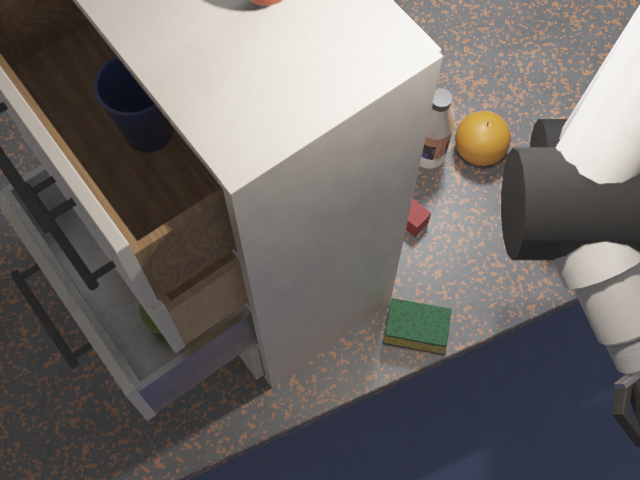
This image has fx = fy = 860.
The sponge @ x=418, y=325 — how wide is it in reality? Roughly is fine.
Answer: I'd estimate 9 cm.
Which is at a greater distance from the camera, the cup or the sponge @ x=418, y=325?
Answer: The sponge, it's more distant.
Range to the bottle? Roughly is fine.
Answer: I'd estimate 122 cm.
